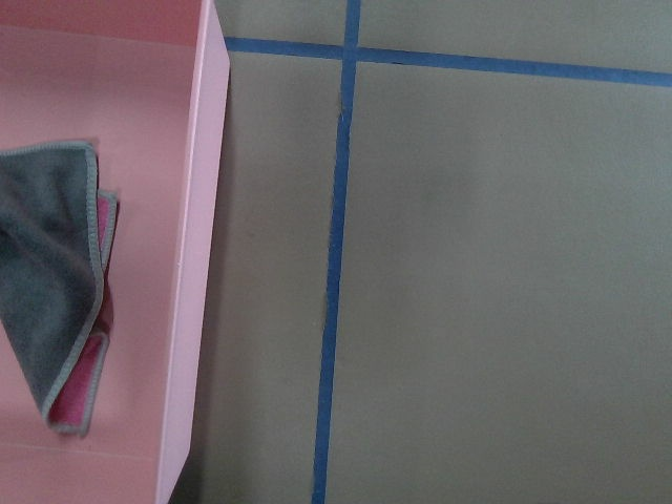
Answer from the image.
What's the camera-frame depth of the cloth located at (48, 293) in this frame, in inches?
13.0 inches
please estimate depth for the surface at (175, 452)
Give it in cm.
30.3 centimetres
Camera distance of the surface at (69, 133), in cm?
35.5 centimetres
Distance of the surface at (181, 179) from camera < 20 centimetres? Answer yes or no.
no
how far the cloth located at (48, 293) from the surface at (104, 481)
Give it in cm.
14.1 centimetres
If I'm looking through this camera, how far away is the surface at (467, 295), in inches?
14.4 inches
